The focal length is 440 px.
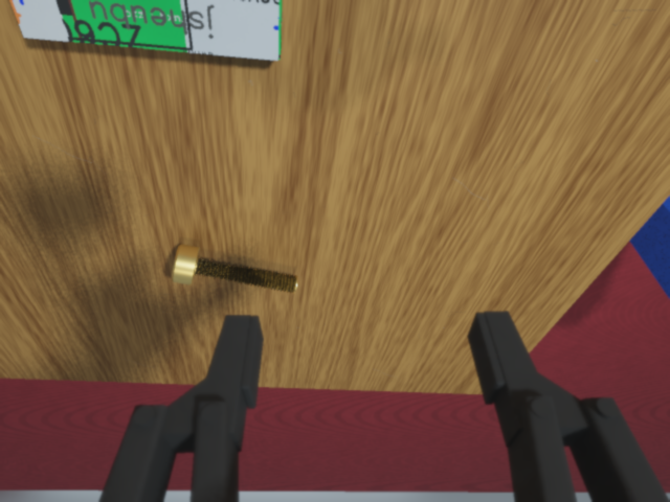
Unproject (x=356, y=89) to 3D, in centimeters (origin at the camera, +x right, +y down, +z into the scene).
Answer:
(1.3, -9.5, 26.1)

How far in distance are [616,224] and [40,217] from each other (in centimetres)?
43.9

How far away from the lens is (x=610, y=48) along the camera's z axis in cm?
24.8

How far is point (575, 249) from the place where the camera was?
370 millimetres

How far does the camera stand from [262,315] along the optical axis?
0.424 m

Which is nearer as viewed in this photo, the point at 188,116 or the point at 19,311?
the point at 188,116

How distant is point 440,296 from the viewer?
41.2 centimetres

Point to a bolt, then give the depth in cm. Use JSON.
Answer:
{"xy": [193, 266], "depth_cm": 33.2}

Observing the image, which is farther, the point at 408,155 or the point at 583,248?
the point at 583,248

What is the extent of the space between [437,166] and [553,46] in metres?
0.095

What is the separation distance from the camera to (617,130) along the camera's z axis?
0.287 metres

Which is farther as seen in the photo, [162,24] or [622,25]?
[622,25]

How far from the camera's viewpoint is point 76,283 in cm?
38.1

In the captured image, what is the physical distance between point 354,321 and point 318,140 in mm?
209

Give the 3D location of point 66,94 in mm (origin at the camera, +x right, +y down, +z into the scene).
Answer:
(-156, -91, 257)

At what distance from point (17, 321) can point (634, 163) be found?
535mm

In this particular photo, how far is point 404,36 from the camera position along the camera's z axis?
0.786ft

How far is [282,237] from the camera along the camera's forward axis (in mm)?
349
